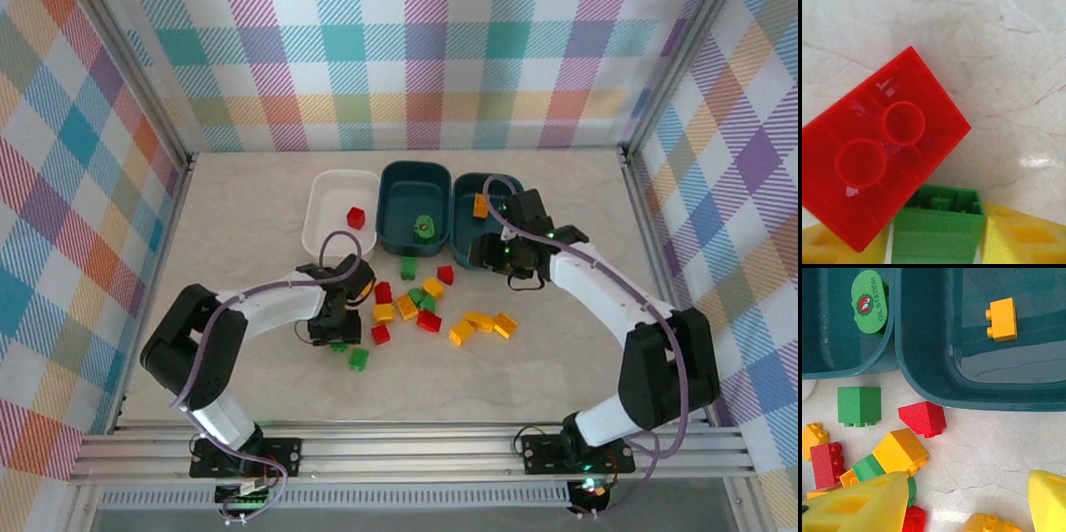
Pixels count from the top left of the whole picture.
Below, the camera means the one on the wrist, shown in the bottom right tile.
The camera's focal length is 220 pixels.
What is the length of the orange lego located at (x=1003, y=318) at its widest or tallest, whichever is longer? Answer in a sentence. I'd say 1.3 inches.
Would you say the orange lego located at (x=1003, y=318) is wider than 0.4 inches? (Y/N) Y
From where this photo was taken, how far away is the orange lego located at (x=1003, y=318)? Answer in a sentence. It's about 7.2 inches away.
